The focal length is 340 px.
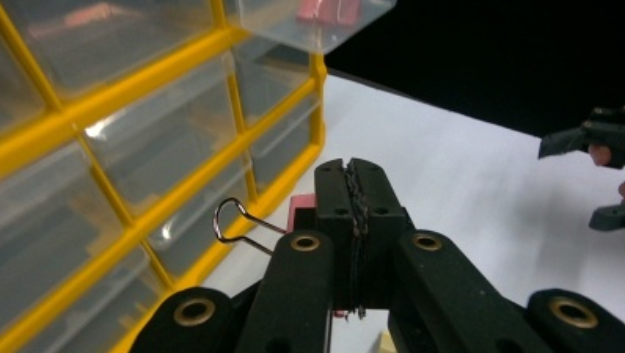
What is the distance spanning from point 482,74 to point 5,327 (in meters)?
1.40

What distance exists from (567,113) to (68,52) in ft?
4.73

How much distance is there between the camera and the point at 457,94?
4.435 ft

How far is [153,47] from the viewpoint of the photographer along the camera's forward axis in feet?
0.67

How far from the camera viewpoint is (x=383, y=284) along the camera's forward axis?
84mm

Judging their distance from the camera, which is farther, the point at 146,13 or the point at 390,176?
the point at 390,176

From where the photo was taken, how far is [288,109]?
350 millimetres

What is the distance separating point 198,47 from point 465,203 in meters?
0.34

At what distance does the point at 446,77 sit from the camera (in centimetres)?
132.8

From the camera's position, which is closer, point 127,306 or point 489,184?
point 127,306

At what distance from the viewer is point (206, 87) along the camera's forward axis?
237mm

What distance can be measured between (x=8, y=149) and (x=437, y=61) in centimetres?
138.0

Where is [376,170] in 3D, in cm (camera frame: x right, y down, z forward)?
(2.1, -0.2, 11.3)

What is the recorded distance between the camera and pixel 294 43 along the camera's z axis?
0.23 meters

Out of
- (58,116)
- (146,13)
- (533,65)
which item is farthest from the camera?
(533,65)

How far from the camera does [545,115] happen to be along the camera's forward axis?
1.22 m

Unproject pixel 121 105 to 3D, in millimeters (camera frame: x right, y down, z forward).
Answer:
(-110, -41, 194)

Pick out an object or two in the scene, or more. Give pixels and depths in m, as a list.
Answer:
- small pink binder clip [303,201]: 0.106 m
